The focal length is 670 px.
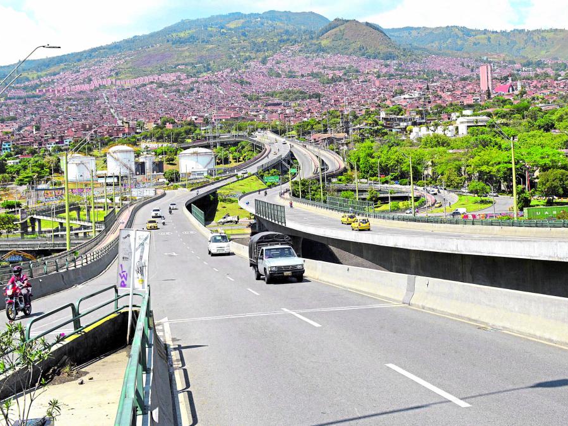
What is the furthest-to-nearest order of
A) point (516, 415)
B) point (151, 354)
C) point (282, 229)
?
point (282, 229)
point (151, 354)
point (516, 415)

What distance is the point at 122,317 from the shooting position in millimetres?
13872

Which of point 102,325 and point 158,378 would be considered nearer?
point 158,378

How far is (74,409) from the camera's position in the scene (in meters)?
9.01

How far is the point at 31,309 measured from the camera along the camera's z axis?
68.4ft

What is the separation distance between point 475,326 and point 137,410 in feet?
34.0

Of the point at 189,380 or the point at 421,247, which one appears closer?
the point at 189,380

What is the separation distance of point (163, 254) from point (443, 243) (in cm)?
2439

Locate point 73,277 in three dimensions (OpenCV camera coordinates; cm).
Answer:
(-1041, 319, 3255)

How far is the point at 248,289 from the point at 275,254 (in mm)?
3513

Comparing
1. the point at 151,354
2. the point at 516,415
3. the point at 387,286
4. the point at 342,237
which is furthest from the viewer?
the point at 342,237

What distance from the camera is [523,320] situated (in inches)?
556

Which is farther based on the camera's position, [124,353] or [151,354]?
[124,353]

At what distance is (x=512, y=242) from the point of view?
29271mm

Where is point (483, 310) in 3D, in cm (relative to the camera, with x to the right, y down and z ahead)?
(463, 227, 1577)

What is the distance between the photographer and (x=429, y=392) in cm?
954

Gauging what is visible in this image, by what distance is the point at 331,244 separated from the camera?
168 feet

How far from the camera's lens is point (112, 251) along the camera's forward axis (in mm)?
50010

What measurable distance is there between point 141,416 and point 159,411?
117cm

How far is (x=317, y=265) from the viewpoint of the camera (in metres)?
29.5

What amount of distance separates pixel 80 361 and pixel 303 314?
7.54 metres

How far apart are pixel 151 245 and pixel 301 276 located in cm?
3651

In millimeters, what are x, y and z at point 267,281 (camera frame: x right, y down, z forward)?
(-696, 2850, 27607)
